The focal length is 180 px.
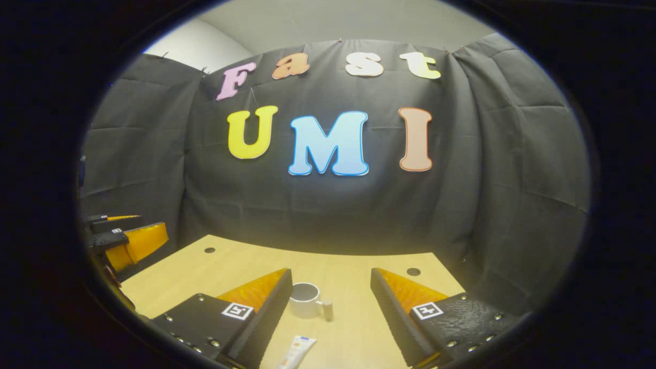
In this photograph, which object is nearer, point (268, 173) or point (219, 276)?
point (219, 276)

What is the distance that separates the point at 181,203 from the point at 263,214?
0.667 m

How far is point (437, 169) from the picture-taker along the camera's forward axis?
65.2cm

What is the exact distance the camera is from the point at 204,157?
0.892 m

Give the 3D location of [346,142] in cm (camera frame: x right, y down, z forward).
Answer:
(7.6, -19.5, 70.3)

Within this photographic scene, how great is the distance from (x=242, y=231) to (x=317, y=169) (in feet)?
1.801

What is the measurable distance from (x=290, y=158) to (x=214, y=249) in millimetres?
567

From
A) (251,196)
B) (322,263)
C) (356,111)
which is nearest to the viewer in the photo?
(322,263)

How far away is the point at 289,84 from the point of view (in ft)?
2.539

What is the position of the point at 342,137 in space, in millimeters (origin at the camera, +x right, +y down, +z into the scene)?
(59, -222, 708)

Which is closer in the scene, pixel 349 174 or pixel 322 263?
pixel 322 263

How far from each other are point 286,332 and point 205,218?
93.9 centimetres

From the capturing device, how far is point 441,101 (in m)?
0.618

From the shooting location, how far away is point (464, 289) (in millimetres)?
501

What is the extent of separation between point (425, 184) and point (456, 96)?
0.554 metres

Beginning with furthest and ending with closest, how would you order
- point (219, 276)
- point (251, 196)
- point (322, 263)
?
point (251, 196) > point (322, 263) > point (219, 276)

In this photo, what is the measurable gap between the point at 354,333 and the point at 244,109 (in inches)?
45.93

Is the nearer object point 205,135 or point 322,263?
point 322,263

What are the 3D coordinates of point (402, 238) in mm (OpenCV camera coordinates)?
(326, 259, 690)

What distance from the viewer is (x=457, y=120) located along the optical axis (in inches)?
24.02

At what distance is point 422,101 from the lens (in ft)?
2.091

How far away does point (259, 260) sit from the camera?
57.5 cm

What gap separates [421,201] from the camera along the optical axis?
67.3 cm
